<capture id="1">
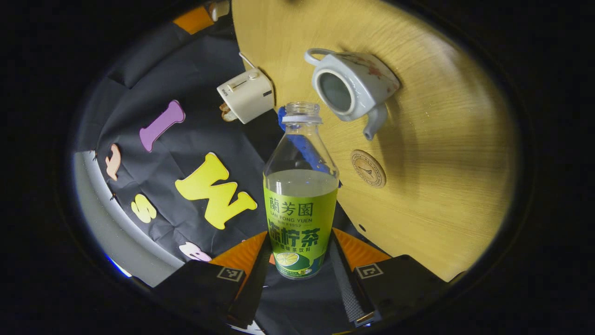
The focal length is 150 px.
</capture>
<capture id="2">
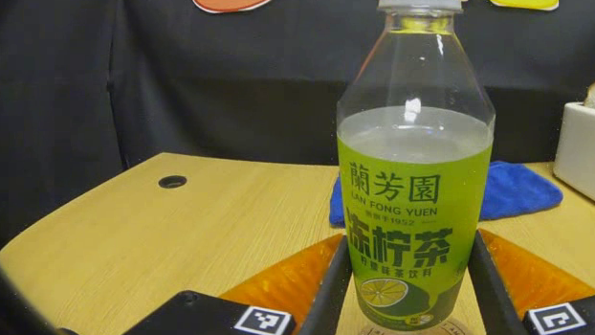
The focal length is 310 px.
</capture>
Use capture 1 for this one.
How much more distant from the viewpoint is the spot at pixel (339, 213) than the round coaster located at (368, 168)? Approximately 43.6 cm
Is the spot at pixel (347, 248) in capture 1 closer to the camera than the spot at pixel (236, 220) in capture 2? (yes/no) Yes
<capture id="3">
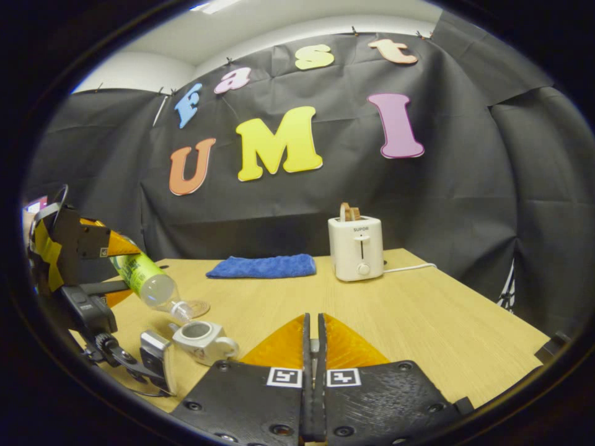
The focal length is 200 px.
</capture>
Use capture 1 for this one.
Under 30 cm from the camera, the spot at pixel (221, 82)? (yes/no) No
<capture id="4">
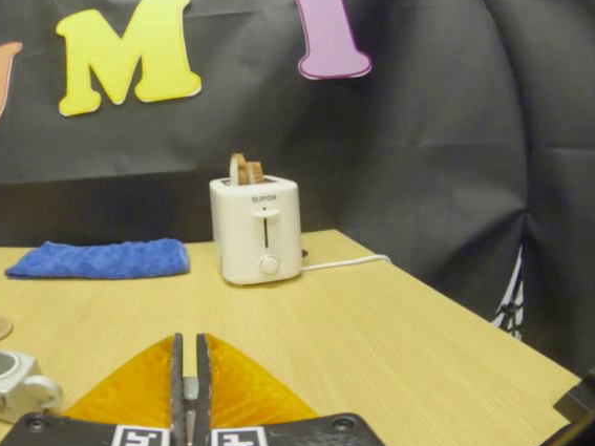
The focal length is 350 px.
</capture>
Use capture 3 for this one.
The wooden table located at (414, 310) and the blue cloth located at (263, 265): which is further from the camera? The blue cloth
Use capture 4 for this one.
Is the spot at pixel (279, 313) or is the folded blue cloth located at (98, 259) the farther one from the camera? The folded blue cloth located at (98, 259)
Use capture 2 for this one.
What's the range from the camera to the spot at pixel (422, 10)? Approximately 8.4 cm
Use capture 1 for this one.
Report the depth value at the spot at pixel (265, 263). Approximately 9.9 cm
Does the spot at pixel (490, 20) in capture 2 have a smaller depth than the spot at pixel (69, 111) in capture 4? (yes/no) Yes
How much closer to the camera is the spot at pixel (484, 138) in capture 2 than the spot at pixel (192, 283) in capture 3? 43.6 cm
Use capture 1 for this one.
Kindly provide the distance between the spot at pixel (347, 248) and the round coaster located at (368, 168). Approximately 23.7 cm
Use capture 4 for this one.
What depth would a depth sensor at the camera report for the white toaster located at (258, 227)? Approximately 47.0 cm
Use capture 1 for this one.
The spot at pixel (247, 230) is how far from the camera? Approximately 64.0 cm
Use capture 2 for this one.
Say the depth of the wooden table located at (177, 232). Approximately 34.9 cm
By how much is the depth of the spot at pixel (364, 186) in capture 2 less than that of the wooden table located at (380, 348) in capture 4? 20.8 cm
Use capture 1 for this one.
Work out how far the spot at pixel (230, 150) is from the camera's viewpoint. Approximately 54.6 cm
